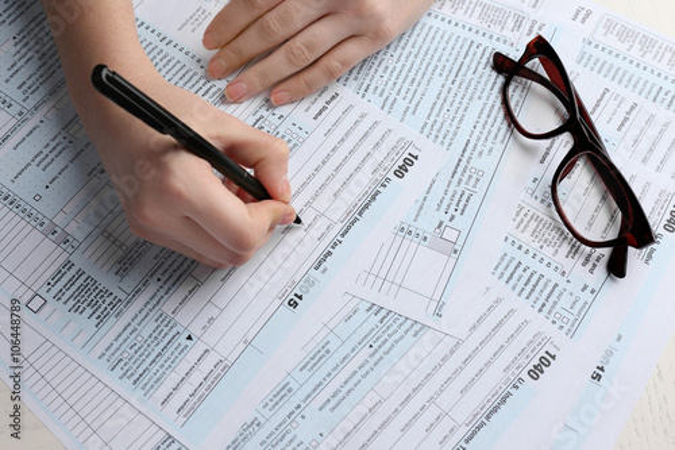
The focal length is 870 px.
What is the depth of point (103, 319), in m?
0.511
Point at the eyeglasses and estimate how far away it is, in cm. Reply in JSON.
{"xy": [585, 158], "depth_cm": 54.8}
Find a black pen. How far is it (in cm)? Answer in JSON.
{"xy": [173, 130], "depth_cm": 43.7}
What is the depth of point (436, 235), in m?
0.525
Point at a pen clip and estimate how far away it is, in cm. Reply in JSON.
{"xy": [124, 99], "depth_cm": 41.5}
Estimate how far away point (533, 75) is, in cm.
56.2
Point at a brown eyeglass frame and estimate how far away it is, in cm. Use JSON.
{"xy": [579, 146], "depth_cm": 53.8}
